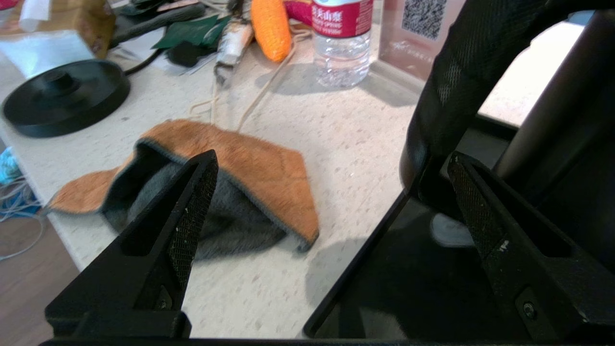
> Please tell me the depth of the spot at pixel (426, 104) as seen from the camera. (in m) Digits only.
0.13
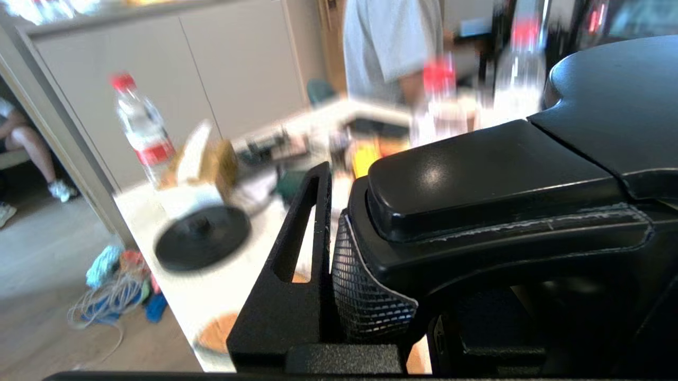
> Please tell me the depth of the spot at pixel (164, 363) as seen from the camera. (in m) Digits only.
1.34
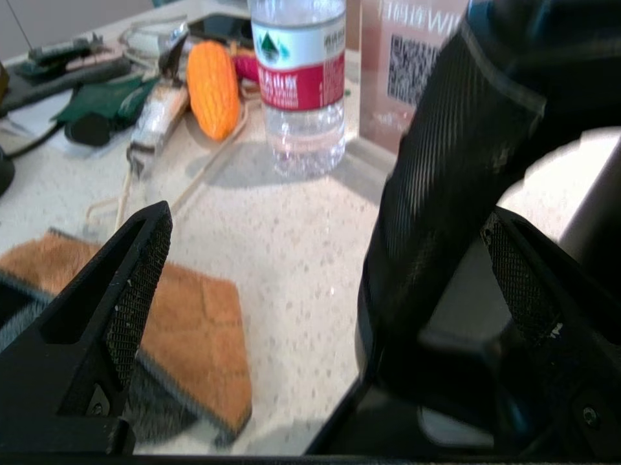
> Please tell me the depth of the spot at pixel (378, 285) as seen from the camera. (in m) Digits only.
0.11
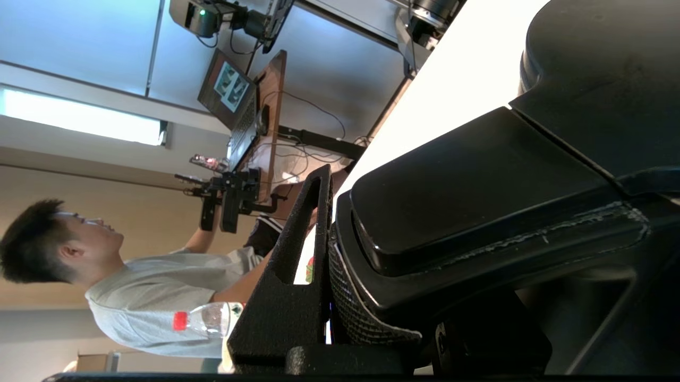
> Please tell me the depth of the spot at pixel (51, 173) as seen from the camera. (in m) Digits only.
2.67
